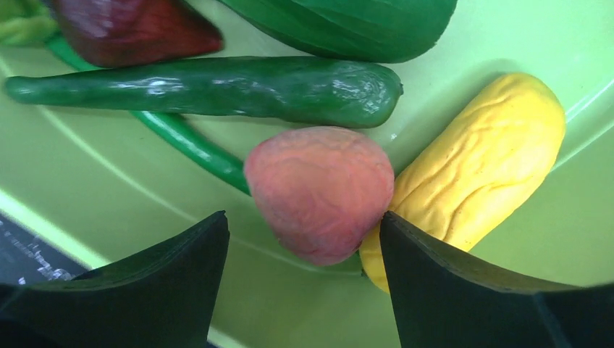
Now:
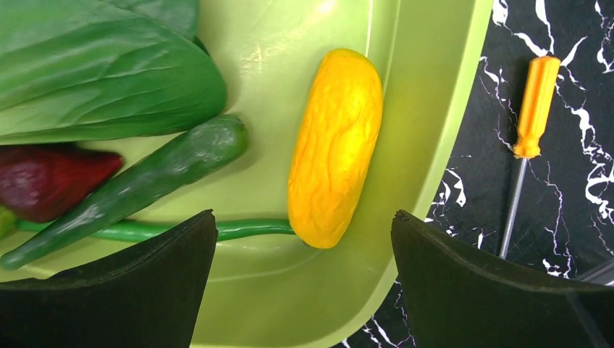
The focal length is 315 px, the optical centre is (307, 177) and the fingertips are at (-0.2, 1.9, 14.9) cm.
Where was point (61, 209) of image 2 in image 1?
[121, 61]
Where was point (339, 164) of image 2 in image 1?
[470, 220]
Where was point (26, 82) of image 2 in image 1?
out of view
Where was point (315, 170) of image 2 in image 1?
[433, 212]
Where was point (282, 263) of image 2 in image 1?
[312, 259]
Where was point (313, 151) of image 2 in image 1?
[442, 188]
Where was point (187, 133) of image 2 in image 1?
[330, 62]
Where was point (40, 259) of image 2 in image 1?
[62, 107]
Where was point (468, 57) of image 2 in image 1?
out of view
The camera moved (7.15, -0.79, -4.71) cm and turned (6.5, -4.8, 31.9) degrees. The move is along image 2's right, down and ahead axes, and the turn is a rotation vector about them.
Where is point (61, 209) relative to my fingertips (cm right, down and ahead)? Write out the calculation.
Same point in image 1: (121, 61)
Lens distortion: small
With the camera's turn undone = (121, 61) rotated by (-6.5, 4.8, -31.9) degrees = (135, 203)
Disparity in x = 135 - 61 = 74 px
Pixels from centre = 135 - 307 = -172 px
Depth = (focal length × move right - pixels from centre × move ahead) / disparity = (315 × 7.15 - (-172) × (-4.71)) / 74 = (2252.25 - 810.12) / 74 = 1442.13 / 74 = 19.5 cm
Right of the camera ≈ -15.4 cm
Down from the camera ≈ 2.0 cm
From the fingertips = (right, down, depth) - fingertips = (-15.4, 2.0, 19.5) - (-0.2, 1.9, 14.9) = (-15.2, 0.1, 4.6) cm
Between the fingers? no
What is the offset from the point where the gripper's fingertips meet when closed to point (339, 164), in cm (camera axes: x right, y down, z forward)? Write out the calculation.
Same point in image 1: (470, 220)
Lens distortion: small
With the camera's turn undone = (470, 220) rotated by (-6.5, 4.8, -31.9) degrees = (513, 152)
Disparity in x = 513 - 339 = 174 px
Pixels from centre = 513 - 307 = 206 px
Depth = (focal length × move right - pixels from centre × move ahead) / disparity = (315 × 7.15 - 206 × (-4.71)) / 174 = (2252.25 - (-970.26)) / 174 = 3222.51 / 174 = 18.5 cm
Right of the camera = (x - centre x) × depth / focal length = (339 - 307) × 18.5 / 315 = 1.9 cm
Down from the camera = (y - centre y) × depth / focal length = (164 - 177) × 18.5 / 315 = -0.8 cm
From the fingertips = (right, down, depth) - fingertips = (1.9, -0.8, 18.5) - (-0.2, 1.9, 14.9) = (2.1, -2.7, 3.6) cm
Between the fingers? no
